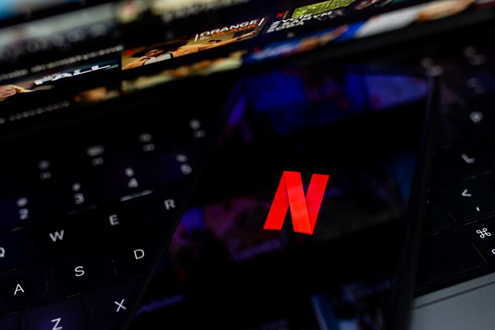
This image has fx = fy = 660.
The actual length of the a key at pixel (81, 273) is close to 1.6 centimetres.
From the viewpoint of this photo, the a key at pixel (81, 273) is 17.5 centimetres away.
